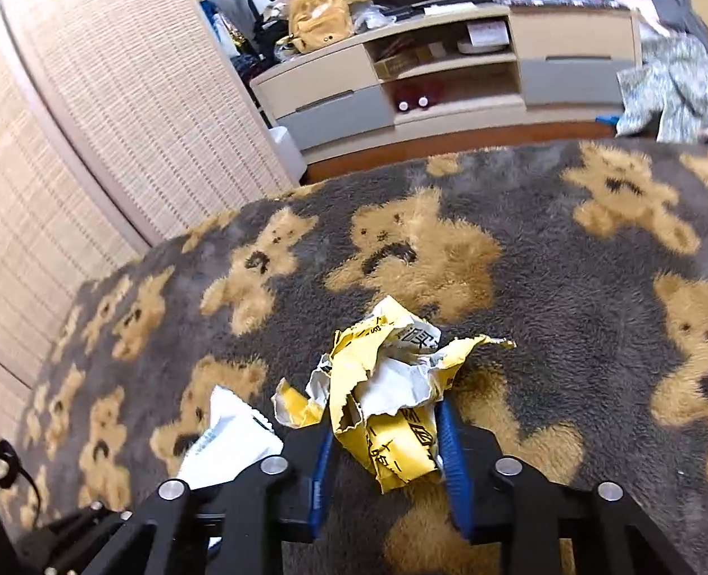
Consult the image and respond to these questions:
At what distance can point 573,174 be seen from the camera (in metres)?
0.21

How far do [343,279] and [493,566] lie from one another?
0.19 metres

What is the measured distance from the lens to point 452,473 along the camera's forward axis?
0.260 ft

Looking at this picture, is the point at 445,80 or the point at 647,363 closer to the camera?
the point at 647,363

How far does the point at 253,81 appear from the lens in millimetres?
1202

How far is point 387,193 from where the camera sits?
0.28 metres

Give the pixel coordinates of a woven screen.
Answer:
(80, 145)

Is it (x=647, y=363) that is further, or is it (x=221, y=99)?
(x=221, y=99)

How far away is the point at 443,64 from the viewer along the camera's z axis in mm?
1062

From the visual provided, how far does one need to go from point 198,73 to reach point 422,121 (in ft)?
2.79

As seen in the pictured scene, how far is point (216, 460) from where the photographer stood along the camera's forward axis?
0.529ft

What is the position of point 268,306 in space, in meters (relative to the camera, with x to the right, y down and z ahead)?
(-0.061, 0.013, 0.244)

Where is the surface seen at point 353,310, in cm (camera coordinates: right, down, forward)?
(-0.1, 1.4, 20.9)

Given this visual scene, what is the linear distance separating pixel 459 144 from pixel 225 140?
2.713 feet

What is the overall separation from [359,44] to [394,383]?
1300 millimetres

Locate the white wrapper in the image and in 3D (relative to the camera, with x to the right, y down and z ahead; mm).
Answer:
(231, 437), at (-69, 80, 168)

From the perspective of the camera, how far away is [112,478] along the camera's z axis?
19.6cm

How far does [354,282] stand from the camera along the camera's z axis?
0.23 m
